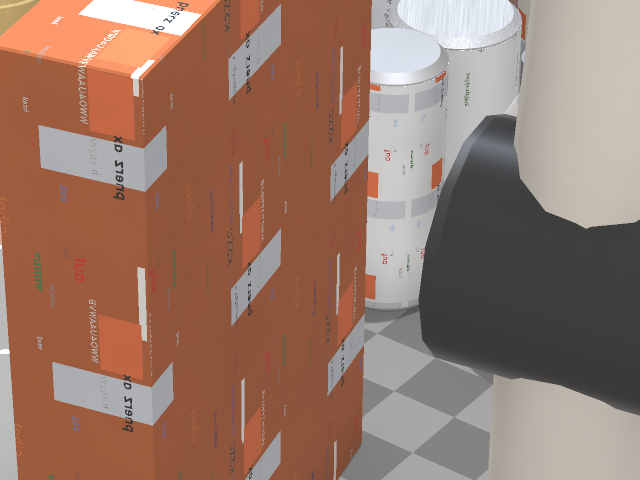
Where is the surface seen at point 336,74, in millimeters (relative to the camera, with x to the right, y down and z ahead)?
(7, -66, 1010)

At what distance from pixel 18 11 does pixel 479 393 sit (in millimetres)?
334

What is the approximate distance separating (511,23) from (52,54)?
1.448 feet

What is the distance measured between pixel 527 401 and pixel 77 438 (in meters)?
0.166

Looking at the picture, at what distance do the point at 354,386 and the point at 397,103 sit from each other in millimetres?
141

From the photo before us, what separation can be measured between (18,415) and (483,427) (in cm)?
30.0

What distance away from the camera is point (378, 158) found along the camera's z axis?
1.193 metres

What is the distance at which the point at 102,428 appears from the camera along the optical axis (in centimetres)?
91.7

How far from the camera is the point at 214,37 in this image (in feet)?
2.893

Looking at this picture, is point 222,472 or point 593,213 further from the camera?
point 222,472

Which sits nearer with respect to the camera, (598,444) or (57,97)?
(57,97)

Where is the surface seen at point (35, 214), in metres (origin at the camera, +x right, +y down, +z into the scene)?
(-0.099, -0.009, 0.878)

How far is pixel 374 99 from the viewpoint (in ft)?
3.862

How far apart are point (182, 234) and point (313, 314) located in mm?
165

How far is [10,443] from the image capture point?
1.078 meters

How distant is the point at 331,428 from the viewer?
1105mm

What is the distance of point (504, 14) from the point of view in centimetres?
124.9

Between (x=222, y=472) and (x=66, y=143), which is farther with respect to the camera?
(x=222, y=472)

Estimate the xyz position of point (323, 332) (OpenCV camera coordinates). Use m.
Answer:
(0.001, 0.039, 1.066)

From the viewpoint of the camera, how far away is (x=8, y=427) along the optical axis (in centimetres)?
107.3

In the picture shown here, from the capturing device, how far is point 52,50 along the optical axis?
2.775 ft
